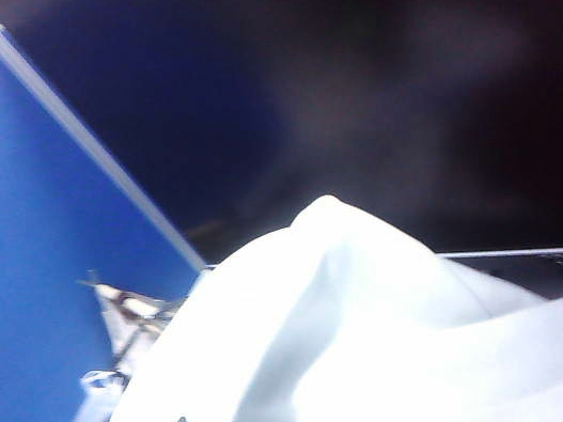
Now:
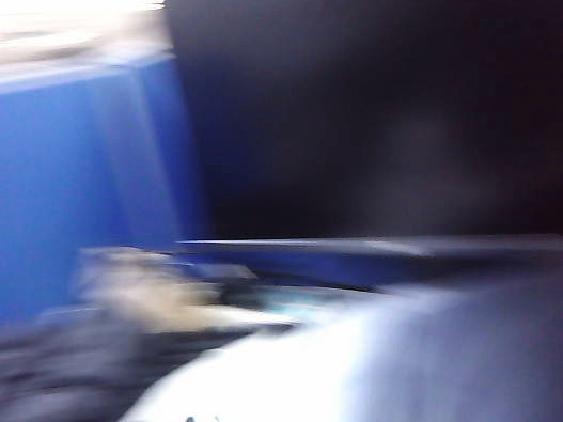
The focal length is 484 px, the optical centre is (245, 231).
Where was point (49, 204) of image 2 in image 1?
[25, 269]
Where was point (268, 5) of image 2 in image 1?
out of view
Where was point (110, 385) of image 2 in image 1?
out of view
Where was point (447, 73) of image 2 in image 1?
out of view
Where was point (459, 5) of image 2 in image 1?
out of view
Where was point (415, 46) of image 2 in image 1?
out of view
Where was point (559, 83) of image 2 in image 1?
out of view
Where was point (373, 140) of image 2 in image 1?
[488, 93]
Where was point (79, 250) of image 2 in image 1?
[90, 303]
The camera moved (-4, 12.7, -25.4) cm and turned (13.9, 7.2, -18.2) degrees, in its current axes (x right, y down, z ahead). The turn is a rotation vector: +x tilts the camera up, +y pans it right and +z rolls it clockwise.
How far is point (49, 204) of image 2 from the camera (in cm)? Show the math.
Match in image 1: (25, 269)
Lens distortion: small
Without the rotation = (25, 269) rotated by (-13.9, -7.2, 18.2) degrees = (-82, 307)
Shift in x = -82 − 49 = -131 px
Pixels from centre = -82 − 245 = -327 px
Depth = (focal length × move right − pixels from centre × move ahead) / shift = (484 × (-4) − (-327) × (-25.4)) / (-131) = (-1936 − 8305.8) / (-131) = -10241.8 / (-131) = 78.2 cm
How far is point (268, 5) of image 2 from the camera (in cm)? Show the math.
Match in image 1: out of view, so can't triangulate
Depth by eye ≈ 53.7 cm
